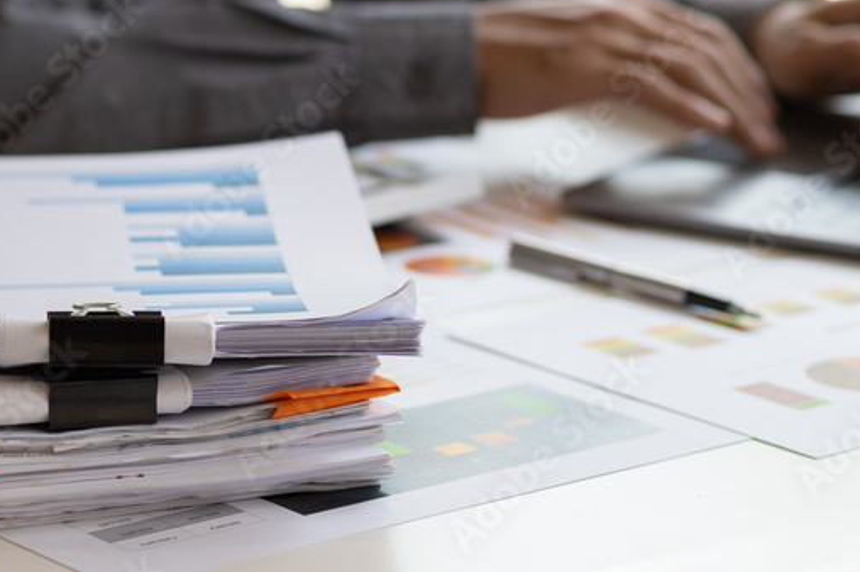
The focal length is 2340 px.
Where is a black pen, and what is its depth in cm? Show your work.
Pixel: (617, 280)
Edges: (512, 253), (760, 315)
Apparent size = √((760 − 512)² + (315 − 253)²) = 256 px
Physical size ≈ 11.5 cm
Depth = focal length × physical size ÷ apparent size = 2340 × 11.5 ÷ 256 = 105.1 cm
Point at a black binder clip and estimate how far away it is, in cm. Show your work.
Pixel: (102, 339)
Edges: (48, 342), (163, 335)
Apparent size = √((163 − 48)² + (342 − 335)²) = 115 px
Physical size ≈ 3.9 cm
Depth = focal length × physical size ÷ apparent size = 2340 × 3.9 ÷ 115 = 79.4 cm
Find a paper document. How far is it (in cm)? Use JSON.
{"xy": [99, 251], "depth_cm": 88.8}
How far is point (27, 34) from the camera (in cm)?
120.7
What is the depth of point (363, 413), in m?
0.825
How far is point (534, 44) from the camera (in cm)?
125.6
